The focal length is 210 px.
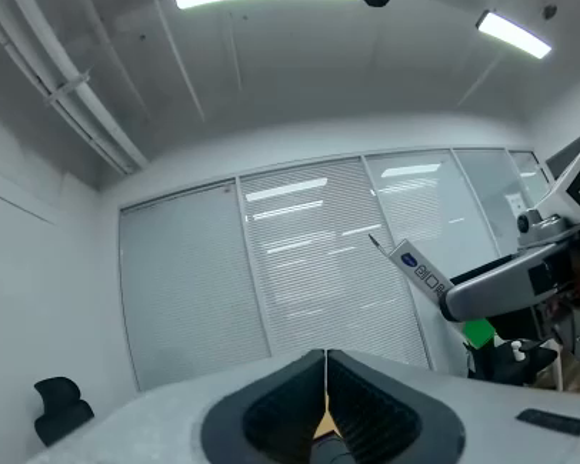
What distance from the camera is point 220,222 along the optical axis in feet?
5.28

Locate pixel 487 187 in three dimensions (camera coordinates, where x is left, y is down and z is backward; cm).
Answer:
(-205.1, -51.1, -169.3)

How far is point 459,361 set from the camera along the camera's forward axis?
3.972 feet

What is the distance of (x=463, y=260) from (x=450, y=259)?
0.14m

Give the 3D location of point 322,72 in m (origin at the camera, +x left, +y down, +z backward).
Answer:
(-0.300, -1.774, -2.079)

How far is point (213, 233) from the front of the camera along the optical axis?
5.203 feet

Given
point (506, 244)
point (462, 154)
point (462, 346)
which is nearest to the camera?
point (462, 346)

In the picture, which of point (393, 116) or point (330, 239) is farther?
point (393, 116)

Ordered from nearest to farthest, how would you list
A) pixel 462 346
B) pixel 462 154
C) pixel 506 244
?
pixel 462 346, pixel 506 244, pixel 462 154

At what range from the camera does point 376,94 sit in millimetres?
2010

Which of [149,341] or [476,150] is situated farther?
[476,150]

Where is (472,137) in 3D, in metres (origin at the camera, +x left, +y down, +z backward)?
(-2.091, -1.169, -1.903)

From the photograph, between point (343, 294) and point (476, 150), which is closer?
point (343, 294)

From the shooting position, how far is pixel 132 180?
67.79 inches

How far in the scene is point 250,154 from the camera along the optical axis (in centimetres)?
177.2

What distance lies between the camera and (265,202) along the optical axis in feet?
5.41

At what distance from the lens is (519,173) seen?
178.0 centimetres

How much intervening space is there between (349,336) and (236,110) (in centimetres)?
215.2

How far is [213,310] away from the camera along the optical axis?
56.07 inches

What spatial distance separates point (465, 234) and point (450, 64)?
2446 mm

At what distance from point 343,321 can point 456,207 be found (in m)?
1.46

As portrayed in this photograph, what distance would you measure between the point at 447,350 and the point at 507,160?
8.071 feet

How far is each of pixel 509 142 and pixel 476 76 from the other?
1160 mm
